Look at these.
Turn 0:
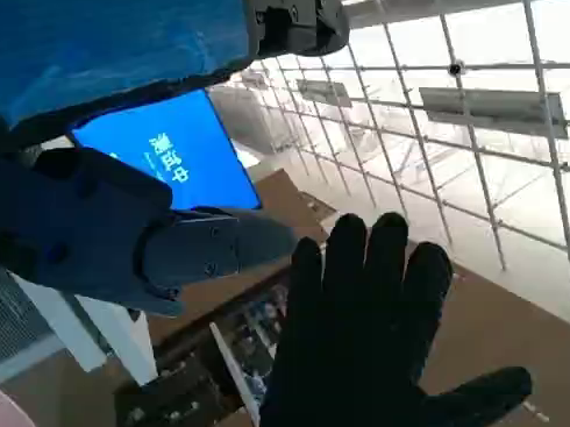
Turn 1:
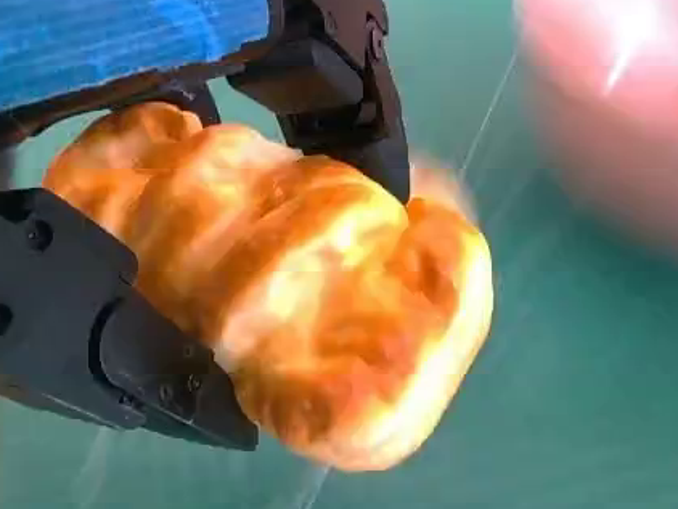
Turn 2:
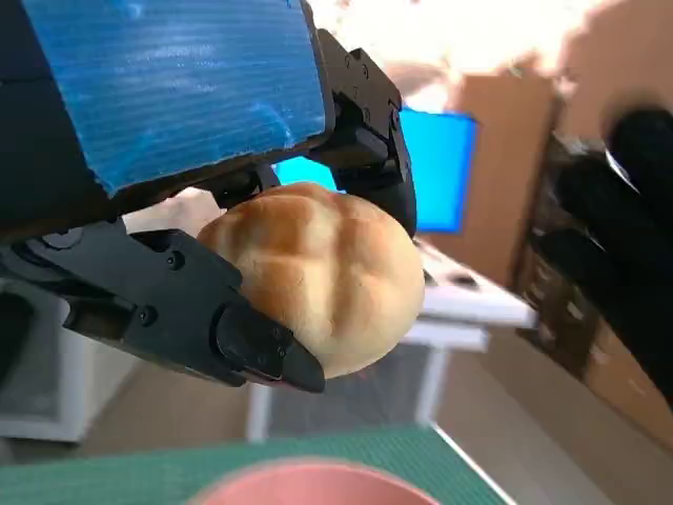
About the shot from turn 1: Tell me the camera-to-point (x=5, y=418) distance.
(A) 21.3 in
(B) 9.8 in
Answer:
B
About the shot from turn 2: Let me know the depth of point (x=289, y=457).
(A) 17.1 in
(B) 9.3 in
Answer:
A
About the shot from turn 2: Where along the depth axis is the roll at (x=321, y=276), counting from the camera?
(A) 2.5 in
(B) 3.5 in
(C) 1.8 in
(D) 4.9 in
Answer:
D
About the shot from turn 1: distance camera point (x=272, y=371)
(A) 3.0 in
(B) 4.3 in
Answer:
B
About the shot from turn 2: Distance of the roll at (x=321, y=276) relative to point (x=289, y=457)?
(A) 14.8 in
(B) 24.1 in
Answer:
A
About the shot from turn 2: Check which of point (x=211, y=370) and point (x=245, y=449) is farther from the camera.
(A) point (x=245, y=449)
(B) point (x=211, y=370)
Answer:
A
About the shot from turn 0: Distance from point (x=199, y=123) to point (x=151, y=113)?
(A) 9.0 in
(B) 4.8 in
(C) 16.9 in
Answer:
B
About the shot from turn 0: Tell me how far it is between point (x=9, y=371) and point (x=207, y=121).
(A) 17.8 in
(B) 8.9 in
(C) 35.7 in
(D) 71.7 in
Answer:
C
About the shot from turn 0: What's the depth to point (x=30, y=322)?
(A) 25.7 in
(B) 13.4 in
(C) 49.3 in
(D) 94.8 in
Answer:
C
